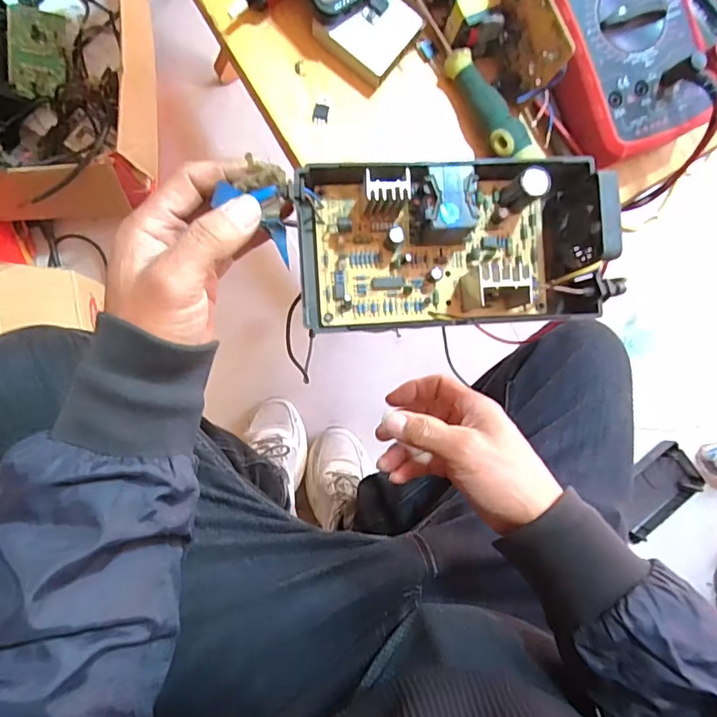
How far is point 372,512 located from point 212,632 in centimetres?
33.7

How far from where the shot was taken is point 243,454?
0.61m

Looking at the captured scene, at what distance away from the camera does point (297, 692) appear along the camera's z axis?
1.208 feet

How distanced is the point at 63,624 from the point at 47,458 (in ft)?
0.26

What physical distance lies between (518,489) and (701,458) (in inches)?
30.88

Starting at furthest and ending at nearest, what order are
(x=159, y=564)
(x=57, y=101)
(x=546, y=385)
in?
1. (x=57, y=101)
2. (x=546, y=385)
3. (x=159, y=564)

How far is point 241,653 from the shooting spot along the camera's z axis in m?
0.36

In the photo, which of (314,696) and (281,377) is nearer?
(314,696)

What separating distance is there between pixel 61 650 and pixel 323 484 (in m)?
0.52

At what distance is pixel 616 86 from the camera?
0.956 feet

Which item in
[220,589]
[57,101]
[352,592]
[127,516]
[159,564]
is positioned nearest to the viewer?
[127,516]

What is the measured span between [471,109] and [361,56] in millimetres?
77

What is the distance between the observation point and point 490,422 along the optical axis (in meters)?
0.35

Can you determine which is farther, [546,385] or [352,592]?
[546,385]

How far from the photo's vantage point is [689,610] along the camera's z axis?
0.968ft

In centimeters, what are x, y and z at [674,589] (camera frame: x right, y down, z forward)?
(19.6, 14.3, 30.2)

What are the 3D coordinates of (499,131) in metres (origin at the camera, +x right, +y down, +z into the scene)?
(0.087, -0.140, 0.300)

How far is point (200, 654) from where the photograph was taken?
13.66 inches

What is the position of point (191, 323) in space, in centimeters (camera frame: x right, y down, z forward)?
(-9.0, -1.9, 26.2)

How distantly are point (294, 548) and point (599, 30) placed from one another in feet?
1.34

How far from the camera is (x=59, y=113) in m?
0.75

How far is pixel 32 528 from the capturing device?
24.3cm

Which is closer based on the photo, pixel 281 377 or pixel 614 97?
pixel 614 97
